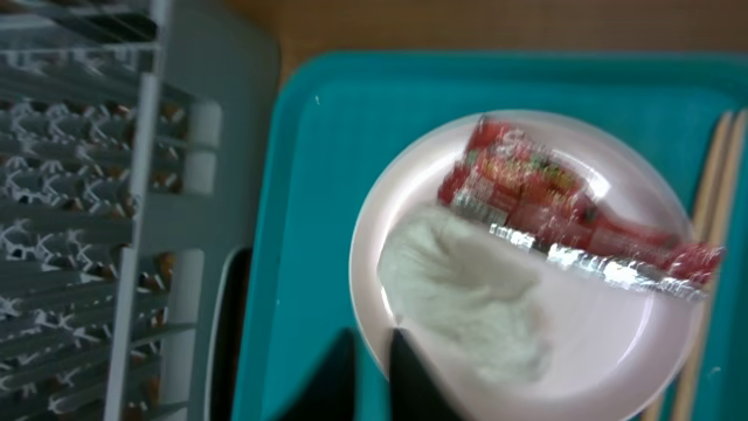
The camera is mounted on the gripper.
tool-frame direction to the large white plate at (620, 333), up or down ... down
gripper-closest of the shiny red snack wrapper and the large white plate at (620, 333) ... the shiny red snack wrapper
